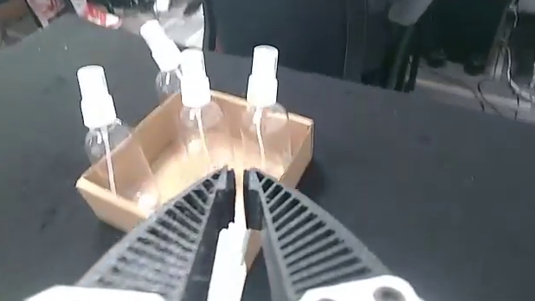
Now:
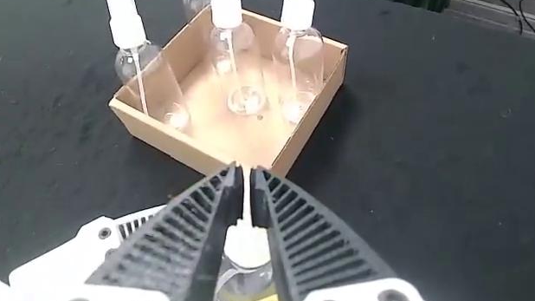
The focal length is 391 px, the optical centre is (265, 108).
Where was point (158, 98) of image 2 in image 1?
[128, 178]
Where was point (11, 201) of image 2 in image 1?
out of view
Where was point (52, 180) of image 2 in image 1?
[10, 272]
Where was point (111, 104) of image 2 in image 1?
[78, 185]
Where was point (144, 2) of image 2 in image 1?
[119, 88]
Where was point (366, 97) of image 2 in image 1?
[336, 171]
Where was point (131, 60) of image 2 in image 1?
[100, 139]
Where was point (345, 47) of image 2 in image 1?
[311, 123]
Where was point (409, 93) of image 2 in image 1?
[376, 166]
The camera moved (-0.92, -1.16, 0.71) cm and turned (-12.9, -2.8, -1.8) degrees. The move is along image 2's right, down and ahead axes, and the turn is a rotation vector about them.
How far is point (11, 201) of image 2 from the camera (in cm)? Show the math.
Same point in image 1: out of view, so can't triangulate
Depth by eye ~ 33.2 cm
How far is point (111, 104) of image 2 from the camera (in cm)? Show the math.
Same point in image 1: (78, 185)
Lens distortion: small
Corrected for the turn = (78, 185) rotated by (12.9, 2.8, 1.8) degrees = (103, 90)
Disparity in y = 90 - 104 = -14 px
Pixels from centre = 90 - 108 = -18 px
Depth = (focal length * move down - pixels from centre * move ahead) / disparity = (391 * (-1.16) - (-18) * 0.71) / (-14) = (-453.56 - (-12.78)) / (-14) = -440.78 / (-14) = 31.5 cm
